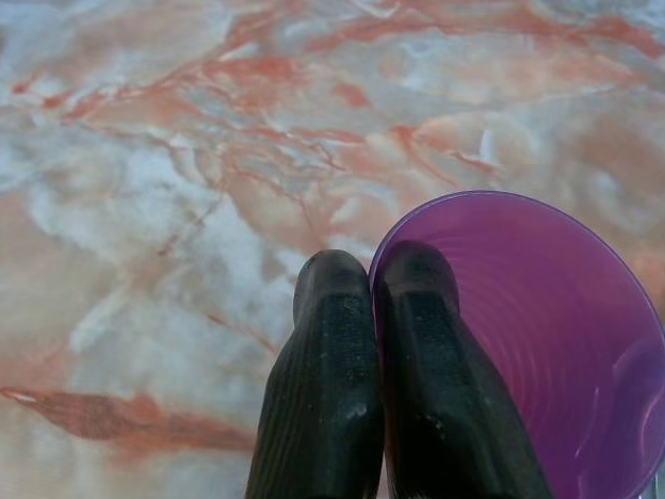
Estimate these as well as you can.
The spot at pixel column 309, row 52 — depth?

Roughly 301 millimetres from the viewpoint.

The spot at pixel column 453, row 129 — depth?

Roughly 271 millimetres from the viewpoint.

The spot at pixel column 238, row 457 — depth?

Roughly 162 millimetres from the viewpoint.

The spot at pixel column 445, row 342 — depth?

Roughly 63 millimetres from the viewpoint.

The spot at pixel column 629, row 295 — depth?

Roughly 102 millimetres from the viewpoint.

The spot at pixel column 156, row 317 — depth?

Roughly 189 millimetres from the viewpoint.

